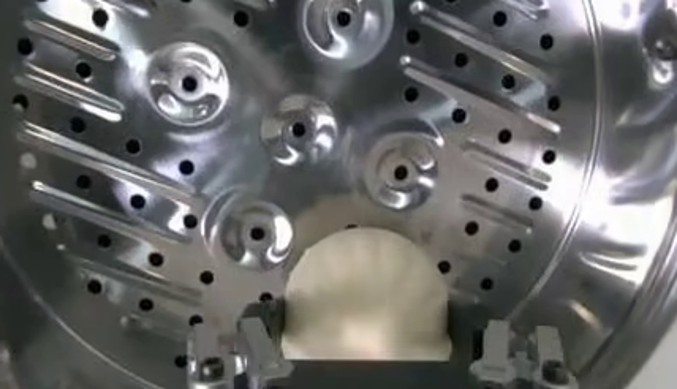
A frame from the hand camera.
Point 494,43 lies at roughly 23 cm from the camera.
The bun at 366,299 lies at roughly 23 cm from the camera.
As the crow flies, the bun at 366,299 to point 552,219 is 10 cm.
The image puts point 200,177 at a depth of 23 cm.
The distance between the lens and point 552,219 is 25 cm.
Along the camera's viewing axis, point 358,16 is 22 cm out.
